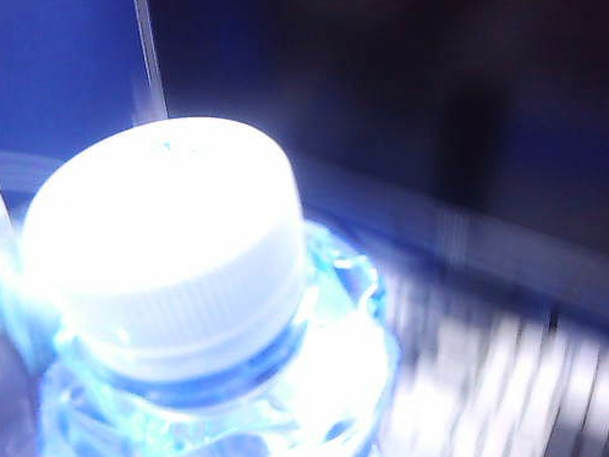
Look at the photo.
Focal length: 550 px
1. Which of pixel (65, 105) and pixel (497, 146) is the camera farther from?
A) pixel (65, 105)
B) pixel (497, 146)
A
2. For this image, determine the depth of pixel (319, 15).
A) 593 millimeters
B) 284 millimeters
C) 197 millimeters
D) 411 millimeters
D
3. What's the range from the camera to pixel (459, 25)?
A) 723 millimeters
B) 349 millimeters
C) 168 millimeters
B
